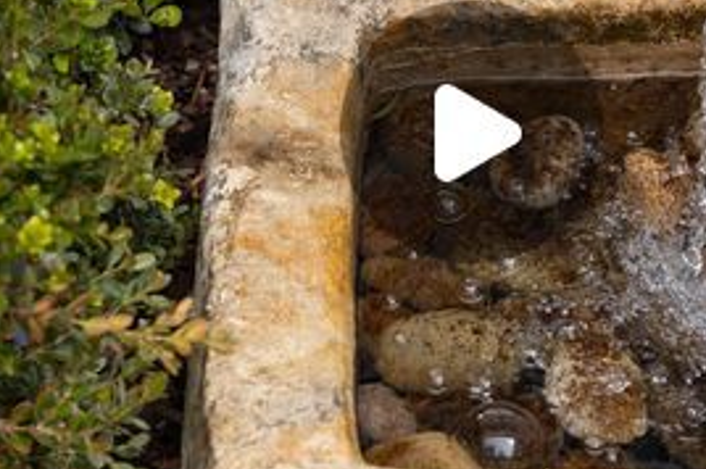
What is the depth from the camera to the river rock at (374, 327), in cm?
260.5
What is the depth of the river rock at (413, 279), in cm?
265.4
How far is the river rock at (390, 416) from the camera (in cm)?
251.2
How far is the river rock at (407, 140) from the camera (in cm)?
275.6
